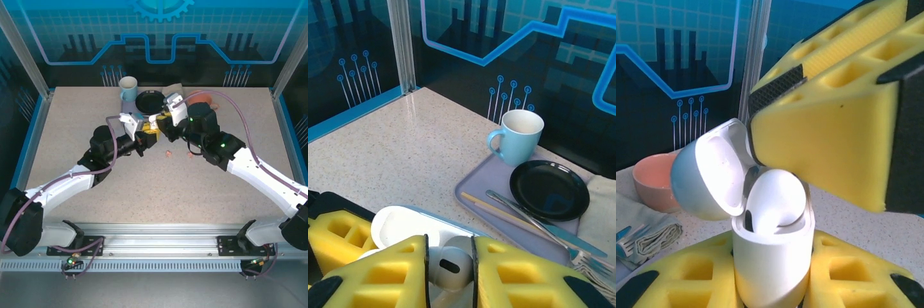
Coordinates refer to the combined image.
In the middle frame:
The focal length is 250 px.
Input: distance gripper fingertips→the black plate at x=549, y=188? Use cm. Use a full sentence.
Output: The distance from the fingertips to the black plate at x=549, y=188 is 45.0 centimeters.
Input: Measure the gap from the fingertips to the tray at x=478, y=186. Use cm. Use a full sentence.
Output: Measured from the fingertips, the tray at x=478, y=186 is 42.7 centimeters away.
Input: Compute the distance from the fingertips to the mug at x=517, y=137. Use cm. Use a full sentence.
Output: The separation between the fingertips and the mug at x=517, y=137 measures 41.7 centimeters.
